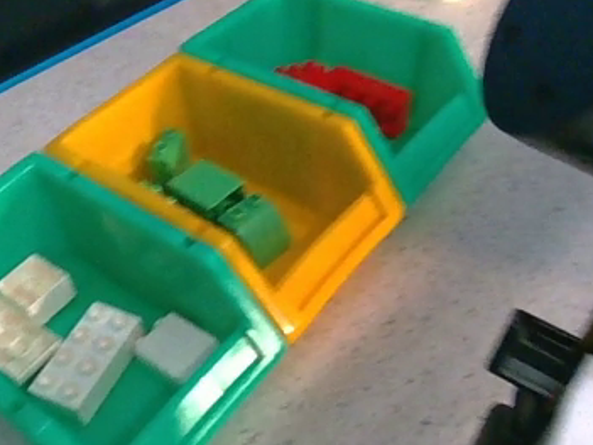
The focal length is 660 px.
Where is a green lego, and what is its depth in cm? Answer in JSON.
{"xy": [255, 220], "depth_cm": 40.2}
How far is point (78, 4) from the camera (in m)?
0.602
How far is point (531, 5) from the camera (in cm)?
16.5
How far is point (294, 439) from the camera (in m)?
0.347
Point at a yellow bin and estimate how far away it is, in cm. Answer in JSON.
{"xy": [298, 153], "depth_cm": 41.5}
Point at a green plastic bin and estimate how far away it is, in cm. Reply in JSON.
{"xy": [124, 258], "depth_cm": 38.0}
